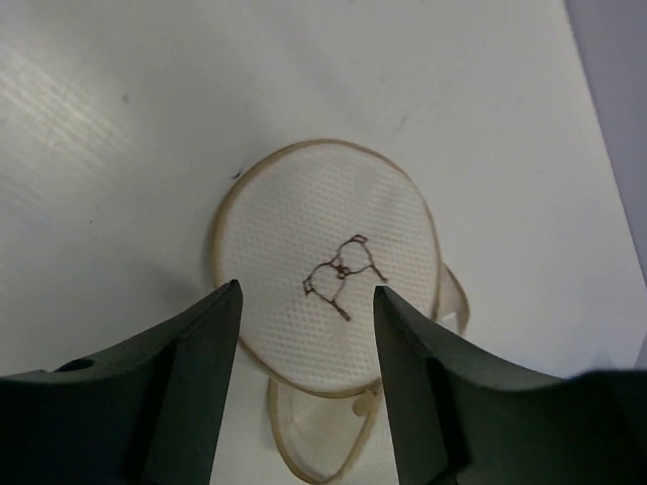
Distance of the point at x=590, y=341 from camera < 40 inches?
yes
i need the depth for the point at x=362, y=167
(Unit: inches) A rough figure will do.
10 inches
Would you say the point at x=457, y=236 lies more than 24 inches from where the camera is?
no
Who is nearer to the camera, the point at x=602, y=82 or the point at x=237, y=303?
the point at x=237, y=303
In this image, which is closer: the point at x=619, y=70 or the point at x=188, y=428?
the point at x=188, y=428
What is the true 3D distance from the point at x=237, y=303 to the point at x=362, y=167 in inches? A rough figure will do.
6 inches
